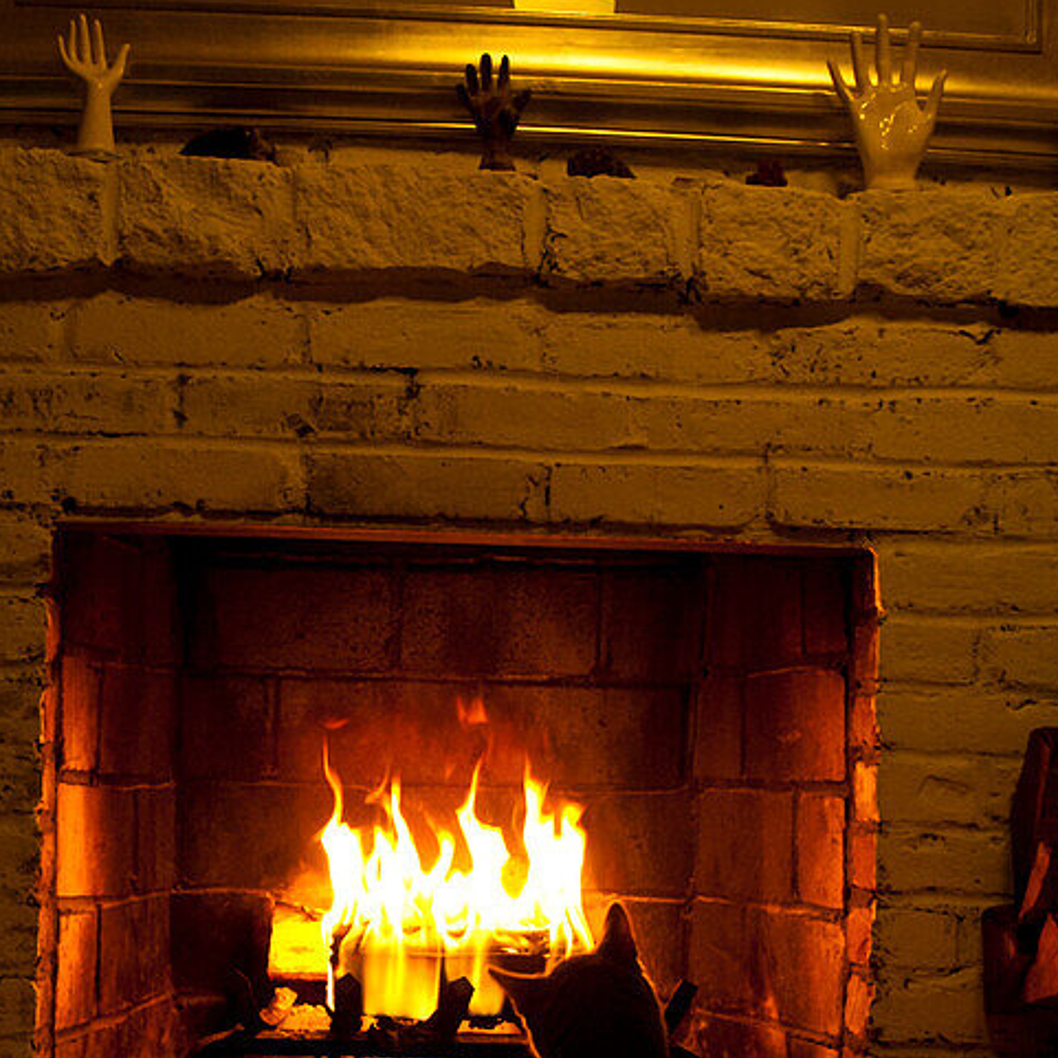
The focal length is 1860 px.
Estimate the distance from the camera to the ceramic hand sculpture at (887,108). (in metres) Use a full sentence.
The depth at the ceramic hand sculpture at (887,108) is 1.71 meters.
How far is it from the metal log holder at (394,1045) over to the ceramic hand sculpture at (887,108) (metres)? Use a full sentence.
Going straight from the metal log holder at (394,1045) to the ceramic hand sculpture at (887,108) covers 0.99 meters.
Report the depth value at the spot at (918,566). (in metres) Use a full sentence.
The range from the camera to the spot at (918,566) is 1.64 meters.
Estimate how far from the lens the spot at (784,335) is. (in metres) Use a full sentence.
The distance between the lens and the spot at (784,335) is 1.64 meters.
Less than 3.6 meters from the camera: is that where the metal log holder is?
yes
